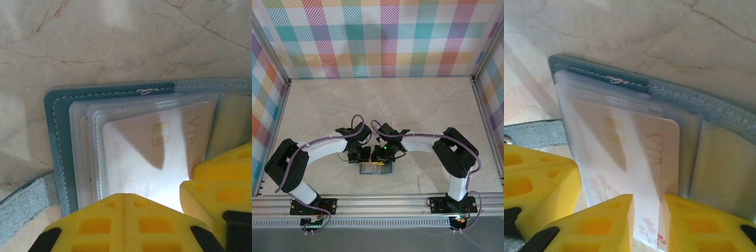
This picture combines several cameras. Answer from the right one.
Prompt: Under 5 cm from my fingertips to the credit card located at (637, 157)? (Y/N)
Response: Y

